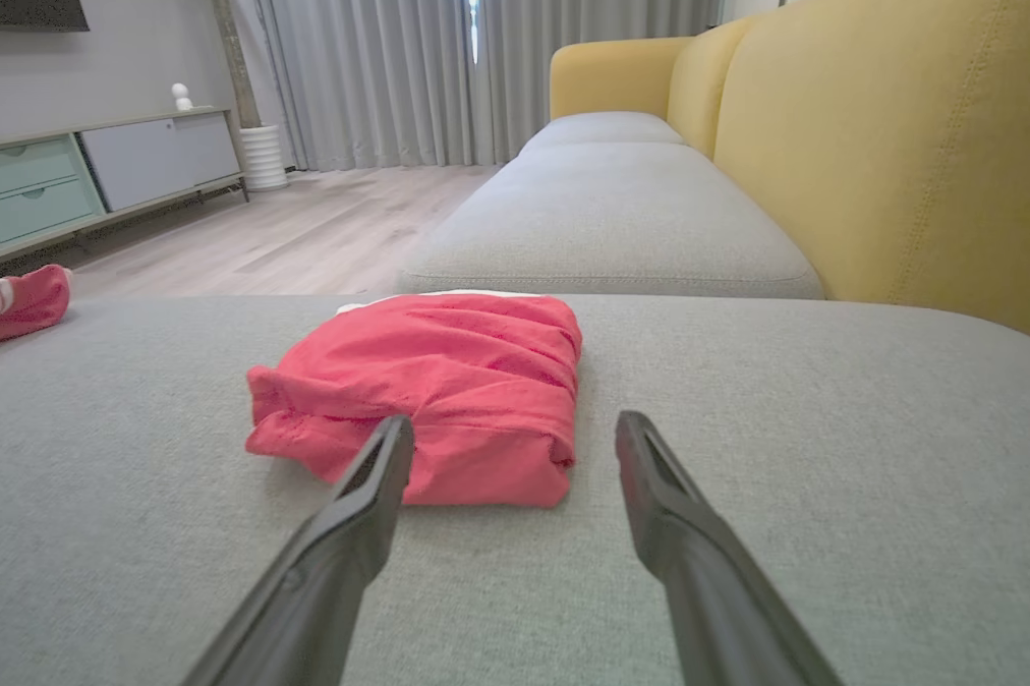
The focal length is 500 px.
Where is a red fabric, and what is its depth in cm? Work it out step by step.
Location: (454, 360)
Endpoints: (252, 395), (575, 401)
Span in the image = √((575 − 252)² + (401 − 395)²) = 323 px
True span ≈ 15.6 cm
Distance from the camera = focal length × true span / span in the image = 500 × 15.6 / 323 = 24.1 cm
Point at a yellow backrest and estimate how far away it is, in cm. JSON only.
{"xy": [938, 133], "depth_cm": 45.9}
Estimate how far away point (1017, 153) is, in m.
0.430
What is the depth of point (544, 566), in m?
0.203
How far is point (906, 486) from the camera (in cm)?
22.9
